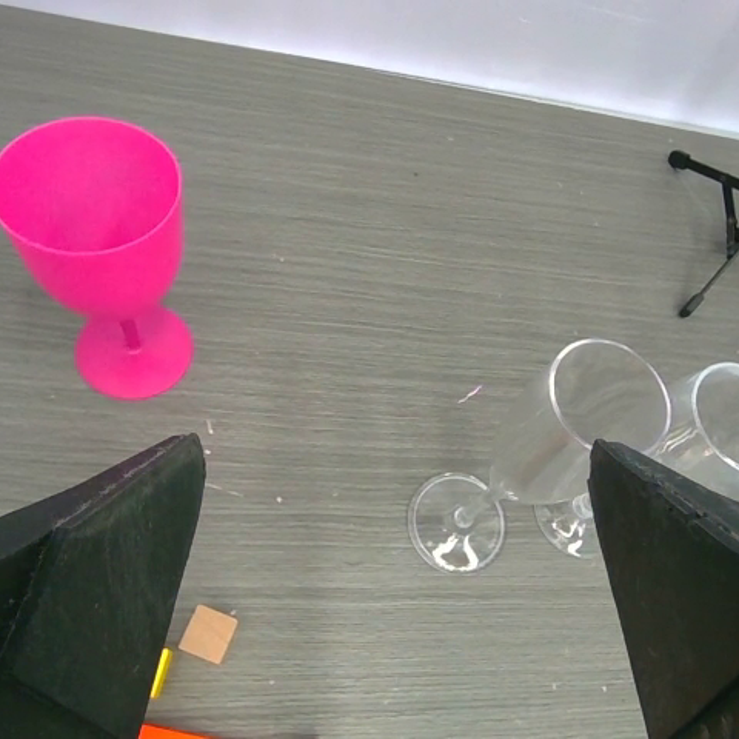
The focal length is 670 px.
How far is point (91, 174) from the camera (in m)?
0.34
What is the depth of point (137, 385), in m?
0.44
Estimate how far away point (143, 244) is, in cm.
30.2
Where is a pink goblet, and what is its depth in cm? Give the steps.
Pixel: (82, 183)
Edges: (44, 289), (180, 215)
Size in the image = √((180 - 44)² + (289 - 215)²) = 155 px
Actual size ≈ 7.5 cm
Distance = focal length · actual size / size in the image = 670 · 7.5 / 155 = 32.4 cm
